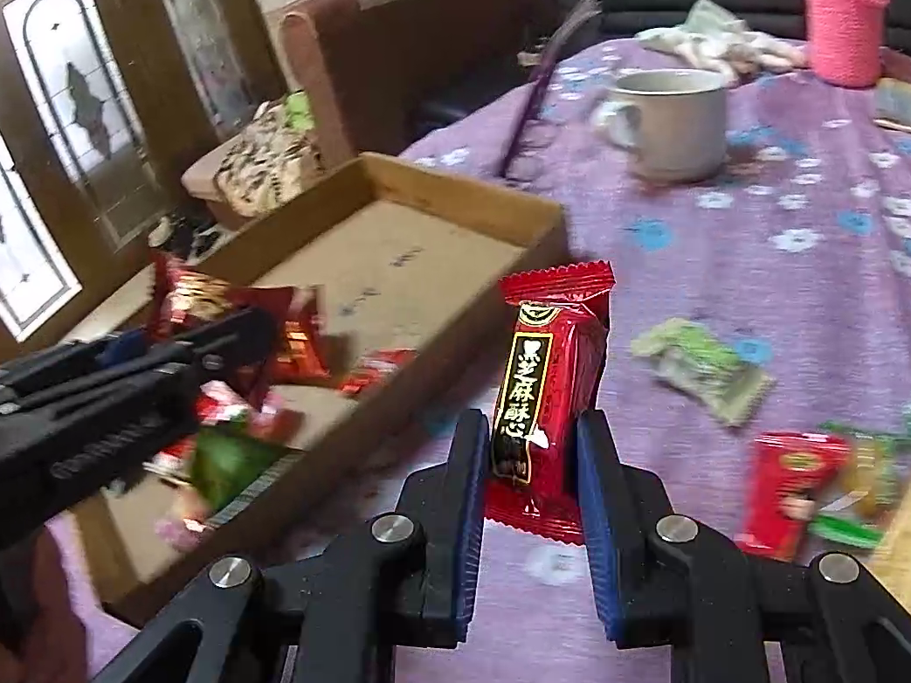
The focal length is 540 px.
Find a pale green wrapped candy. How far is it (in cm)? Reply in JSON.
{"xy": [704, 369], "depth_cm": 20.7}
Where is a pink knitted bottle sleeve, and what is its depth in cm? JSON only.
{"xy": [844, 24], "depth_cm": 41.0}
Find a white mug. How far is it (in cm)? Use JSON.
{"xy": [665, 120], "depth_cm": 32.3}
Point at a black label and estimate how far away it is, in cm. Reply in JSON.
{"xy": [521, 398], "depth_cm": 12.4}
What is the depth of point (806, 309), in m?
0.239
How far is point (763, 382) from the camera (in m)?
0.213
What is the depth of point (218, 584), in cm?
6.0
